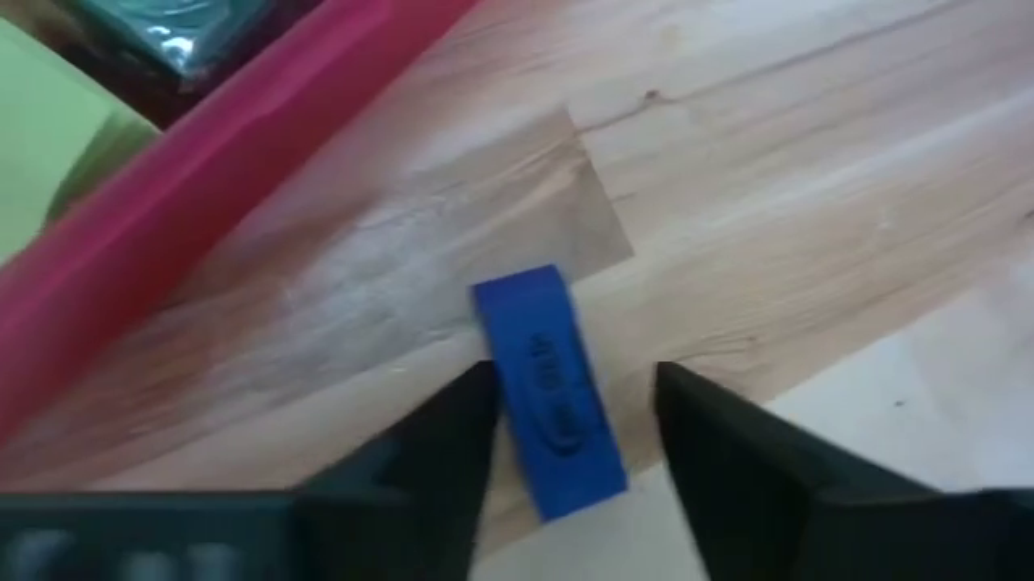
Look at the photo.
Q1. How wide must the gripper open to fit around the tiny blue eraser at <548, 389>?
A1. 0.6 in

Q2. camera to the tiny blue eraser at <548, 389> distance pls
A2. 3.6 in

